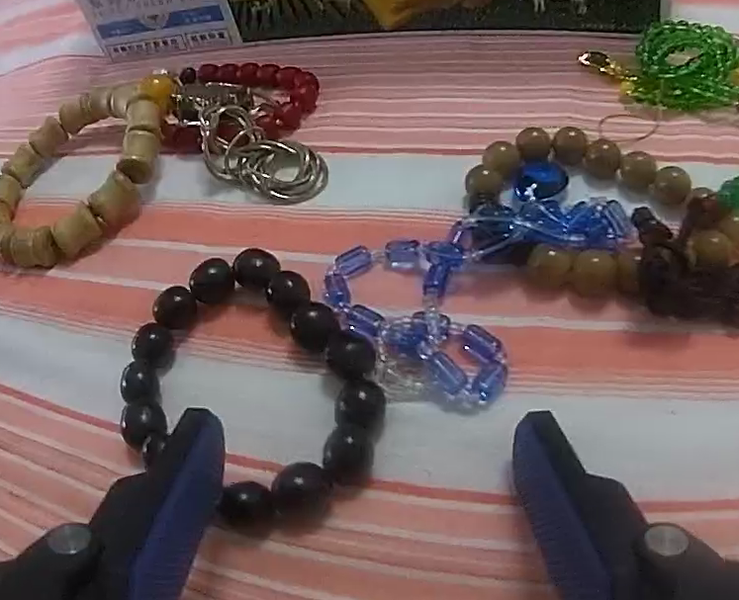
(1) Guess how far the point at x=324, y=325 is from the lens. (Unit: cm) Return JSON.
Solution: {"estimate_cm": 14.9}
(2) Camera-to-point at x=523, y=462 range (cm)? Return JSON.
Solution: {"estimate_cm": 11.5}
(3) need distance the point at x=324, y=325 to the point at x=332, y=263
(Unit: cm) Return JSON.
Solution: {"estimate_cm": 2.7}
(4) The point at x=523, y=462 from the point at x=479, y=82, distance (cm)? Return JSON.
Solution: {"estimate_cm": 14.5}
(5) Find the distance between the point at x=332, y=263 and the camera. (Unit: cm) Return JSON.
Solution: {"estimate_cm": 17.0}
